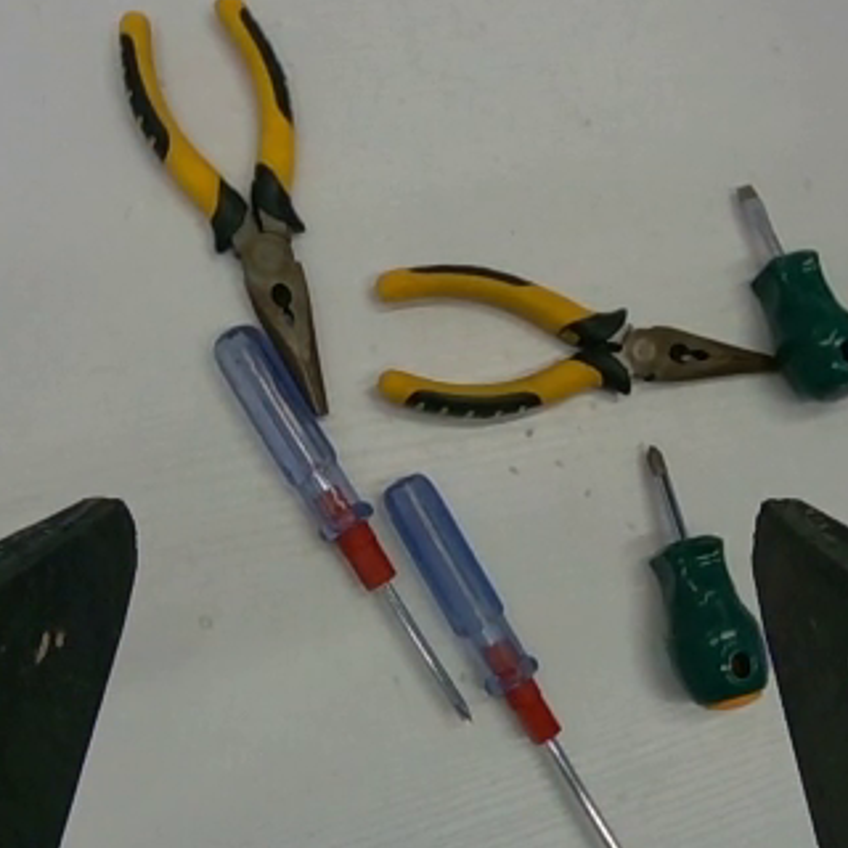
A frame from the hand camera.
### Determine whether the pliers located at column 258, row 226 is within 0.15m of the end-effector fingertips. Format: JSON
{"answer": false}

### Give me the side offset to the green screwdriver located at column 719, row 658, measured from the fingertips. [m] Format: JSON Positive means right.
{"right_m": 0.087}

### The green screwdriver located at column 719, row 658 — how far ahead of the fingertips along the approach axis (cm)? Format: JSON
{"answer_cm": 7.5}

